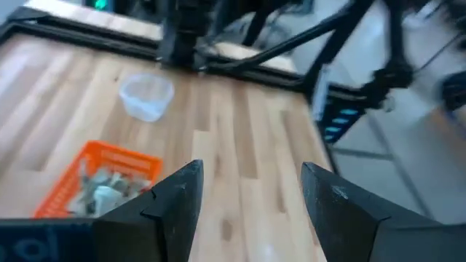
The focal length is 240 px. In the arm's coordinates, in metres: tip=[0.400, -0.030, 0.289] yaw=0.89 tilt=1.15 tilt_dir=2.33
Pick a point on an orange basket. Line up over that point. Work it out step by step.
Orange basket: pixel (132, 163)
Where the gripper would land: below the picture
Offset right in the picture ≈ -0.112 m
Offset up in the picture ≈ 0.164 m
Picture right, in the arm's axes = (cos(yaw), sin(yaw)) = (cos(0.89), sin(0.89)) = (0.629, 0.777)
Picture up, in the arm's axes = (-sin(yaw), cos(yaw)) = (-0.777, 0.629)
Move = offset right × picture right + offset up × picture up = -0.112 × (0.629, 0.777) + 0.164 × (-0.777, 0.629) = (-0.198, 0.016) m
Goal = tip + move = (0.400, -0.030) + (-0.198, 0.016) = (0.202, -0.014) m
Length of the move = √((-0.198)² + 0.016²) = 0.199 m
Lined up to begin with (within 0.02 m)? 0.199 ≥ 0.02, so no
